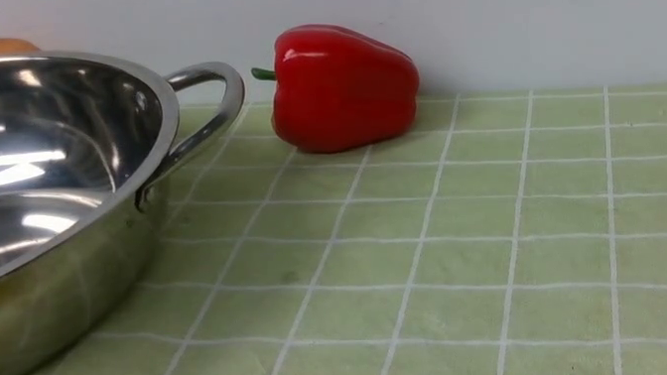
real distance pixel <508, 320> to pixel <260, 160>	22.1 cm
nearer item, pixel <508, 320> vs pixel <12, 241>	pixel <508, 320>
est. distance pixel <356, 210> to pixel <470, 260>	8.1 cm
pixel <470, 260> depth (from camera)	42.7 cm
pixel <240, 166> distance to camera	55.1 cm
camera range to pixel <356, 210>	48.5 cm
